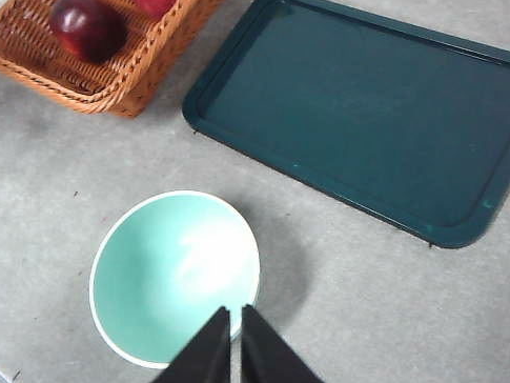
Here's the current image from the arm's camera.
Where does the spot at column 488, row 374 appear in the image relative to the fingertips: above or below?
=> below
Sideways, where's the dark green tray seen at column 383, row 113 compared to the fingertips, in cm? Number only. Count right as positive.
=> +11.9
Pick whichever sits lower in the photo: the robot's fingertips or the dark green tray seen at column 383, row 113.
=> the robot's fingertips
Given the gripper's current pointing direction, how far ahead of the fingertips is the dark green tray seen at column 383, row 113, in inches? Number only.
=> 10.8
